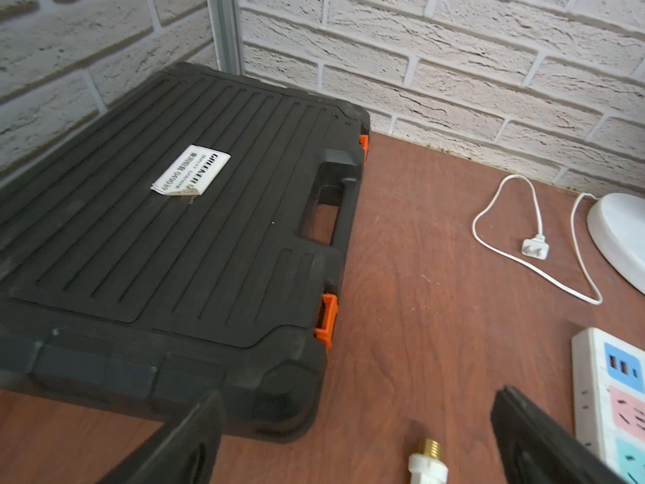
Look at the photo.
The arm brings its fingertips to the power strip by translating the gripper 8.8 inches right, 6.0 inches down and 3.3 inches forward.
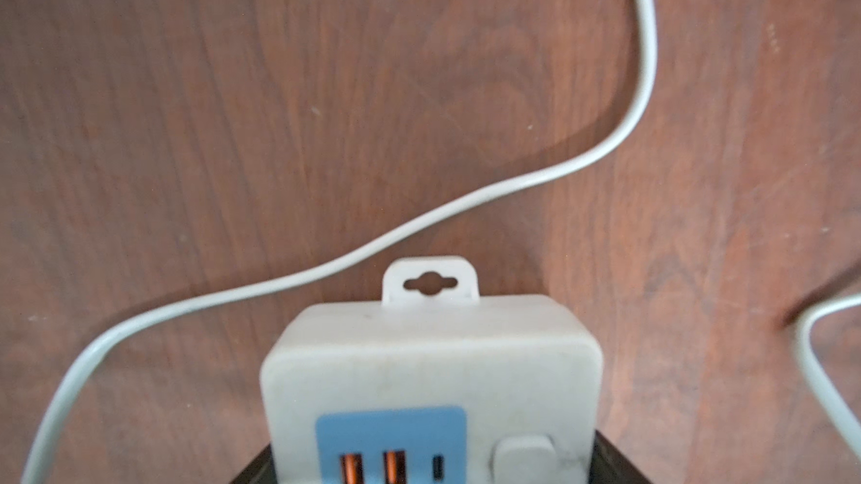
The arm brings its fingertips to the white plug by translating the gripper 0.1 inches left, 1.3 inches up and 0.6 inches back.
